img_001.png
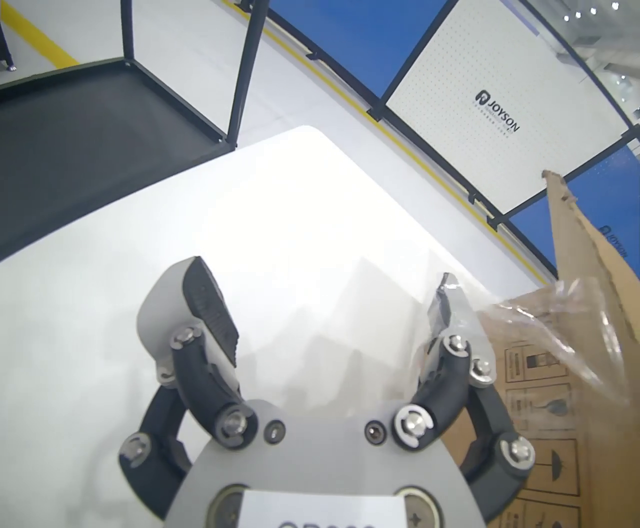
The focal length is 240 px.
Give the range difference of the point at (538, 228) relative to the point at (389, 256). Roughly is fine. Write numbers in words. one hundred sixty-nine centimetres
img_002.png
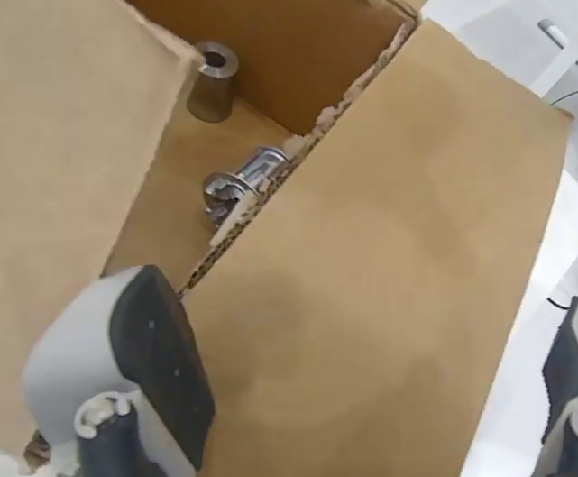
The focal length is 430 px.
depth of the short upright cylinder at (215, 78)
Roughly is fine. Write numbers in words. thirty-six centimetres
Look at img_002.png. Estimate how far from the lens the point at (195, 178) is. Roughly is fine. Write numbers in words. thirty-seven centimetres
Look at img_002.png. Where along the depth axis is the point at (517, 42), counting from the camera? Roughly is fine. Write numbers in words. one hundred eighty centimetres
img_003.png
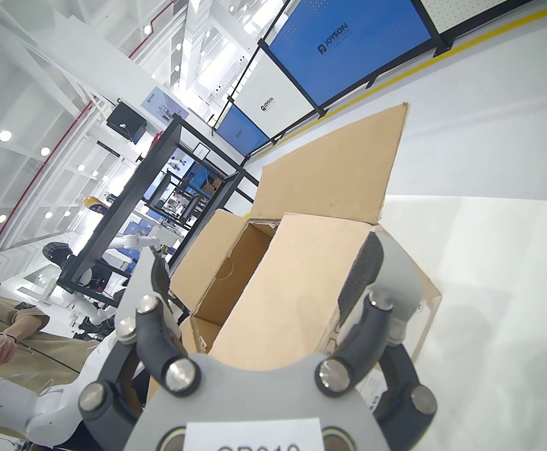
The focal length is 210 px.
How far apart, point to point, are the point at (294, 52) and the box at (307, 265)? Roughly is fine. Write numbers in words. two hundred seventy-eight centimetres
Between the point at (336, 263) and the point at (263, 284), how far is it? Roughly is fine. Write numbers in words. ten centimetres
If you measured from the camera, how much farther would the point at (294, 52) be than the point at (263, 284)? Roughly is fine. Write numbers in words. one hundred ninety-three centimetres
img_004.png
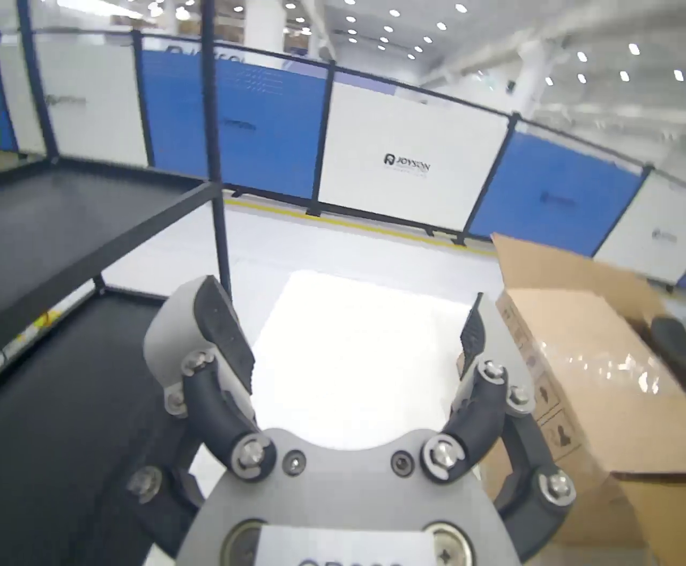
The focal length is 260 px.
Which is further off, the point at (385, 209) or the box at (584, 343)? the point at (385, 209)
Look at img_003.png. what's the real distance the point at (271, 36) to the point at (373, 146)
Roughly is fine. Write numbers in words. two hundred seventy-eight centimetres
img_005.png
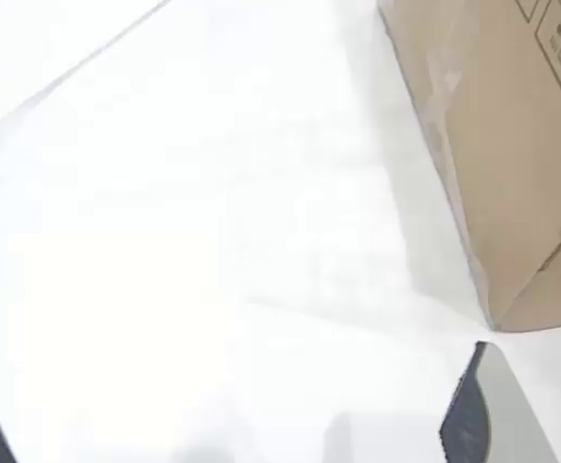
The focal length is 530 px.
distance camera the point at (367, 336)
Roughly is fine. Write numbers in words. twenty-four centimetres
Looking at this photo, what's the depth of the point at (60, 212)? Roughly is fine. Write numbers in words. twenty-eight centimetres
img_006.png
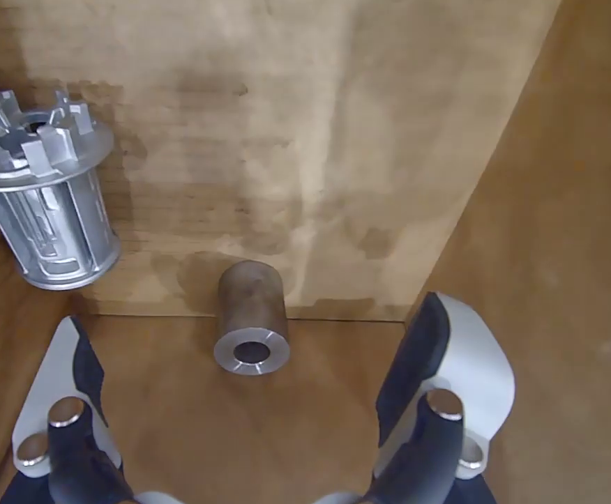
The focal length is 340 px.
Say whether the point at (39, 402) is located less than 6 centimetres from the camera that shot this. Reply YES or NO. NO
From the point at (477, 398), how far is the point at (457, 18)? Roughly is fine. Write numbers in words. sixteen centimetres
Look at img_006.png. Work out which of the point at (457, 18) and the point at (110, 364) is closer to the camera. the point at (457, 18)
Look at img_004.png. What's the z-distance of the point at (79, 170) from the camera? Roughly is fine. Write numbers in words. forty-six centimetres
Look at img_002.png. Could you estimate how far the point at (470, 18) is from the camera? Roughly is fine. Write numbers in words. one hundred seventy-nine centimetres
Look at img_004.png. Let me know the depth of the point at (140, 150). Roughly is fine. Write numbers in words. two hundred three centimetres
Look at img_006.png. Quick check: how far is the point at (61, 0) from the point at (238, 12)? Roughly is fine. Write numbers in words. seven centimetres
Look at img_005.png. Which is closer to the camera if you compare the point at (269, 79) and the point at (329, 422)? the point at (329, 422)
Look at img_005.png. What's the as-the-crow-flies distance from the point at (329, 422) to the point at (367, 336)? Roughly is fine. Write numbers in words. four centimetres
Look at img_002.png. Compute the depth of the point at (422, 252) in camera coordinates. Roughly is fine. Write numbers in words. nineteen centimetres
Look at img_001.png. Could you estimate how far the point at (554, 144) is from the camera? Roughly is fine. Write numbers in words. one hundred sixty-two centimetres
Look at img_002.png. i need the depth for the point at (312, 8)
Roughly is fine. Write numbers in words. thirty-one centimetres
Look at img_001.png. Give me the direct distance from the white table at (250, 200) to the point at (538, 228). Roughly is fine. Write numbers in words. two hundred sixty-eight centimetres
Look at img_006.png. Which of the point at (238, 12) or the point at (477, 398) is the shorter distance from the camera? the point at (477, 398)
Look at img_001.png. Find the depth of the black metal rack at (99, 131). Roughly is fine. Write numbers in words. forty-six centimetres
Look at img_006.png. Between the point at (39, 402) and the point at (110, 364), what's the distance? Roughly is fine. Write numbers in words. fifteen centimetres
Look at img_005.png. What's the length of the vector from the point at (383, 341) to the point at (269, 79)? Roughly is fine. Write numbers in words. eighteen centimetres
